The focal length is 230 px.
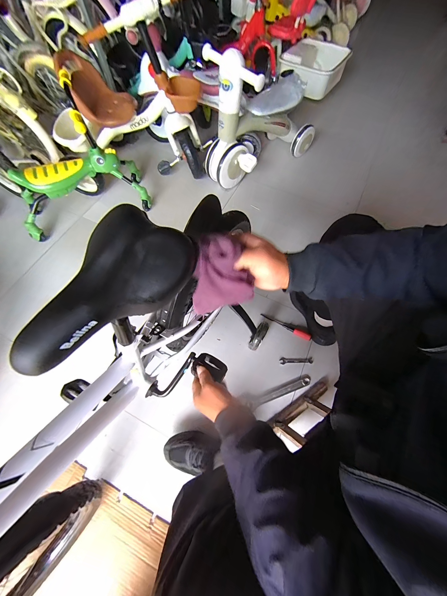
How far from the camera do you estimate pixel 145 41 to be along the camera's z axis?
2.521 feet

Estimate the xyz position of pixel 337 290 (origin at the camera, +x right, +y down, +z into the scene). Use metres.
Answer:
(0.183, -0.012, 0.360)

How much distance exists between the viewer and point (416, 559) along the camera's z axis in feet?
0.530

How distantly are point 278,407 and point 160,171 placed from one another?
120.3cm

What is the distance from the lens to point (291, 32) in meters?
1.246

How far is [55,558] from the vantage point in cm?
53.3

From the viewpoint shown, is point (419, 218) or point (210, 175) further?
point (419, 218)

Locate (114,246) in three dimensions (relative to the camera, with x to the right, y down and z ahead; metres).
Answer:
(-0.124, -0.059, 0.256)

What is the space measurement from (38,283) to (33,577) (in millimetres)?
848

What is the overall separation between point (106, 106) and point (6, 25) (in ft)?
2.971

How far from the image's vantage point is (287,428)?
694 millimetres

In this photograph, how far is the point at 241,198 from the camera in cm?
108.3

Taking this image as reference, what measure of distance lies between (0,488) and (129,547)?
1.881ft

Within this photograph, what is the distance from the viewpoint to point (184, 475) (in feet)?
2.181

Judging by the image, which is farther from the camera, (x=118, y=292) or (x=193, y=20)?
(x=193, y=20)

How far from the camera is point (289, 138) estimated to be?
3.852 feet

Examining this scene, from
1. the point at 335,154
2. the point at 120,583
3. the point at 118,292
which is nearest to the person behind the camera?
the point at 118,292

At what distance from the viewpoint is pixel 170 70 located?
41.22 inches

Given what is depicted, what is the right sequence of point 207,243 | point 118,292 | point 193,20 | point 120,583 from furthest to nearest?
point 193,20, point 120,583, point 207,243, point 118,292

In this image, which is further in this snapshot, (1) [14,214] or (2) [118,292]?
(1) [14,214]

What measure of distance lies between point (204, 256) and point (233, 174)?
93.0 cm

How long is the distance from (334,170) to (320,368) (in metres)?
1.504

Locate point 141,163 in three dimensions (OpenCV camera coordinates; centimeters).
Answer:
(-47.0, -77.5, 129.4)
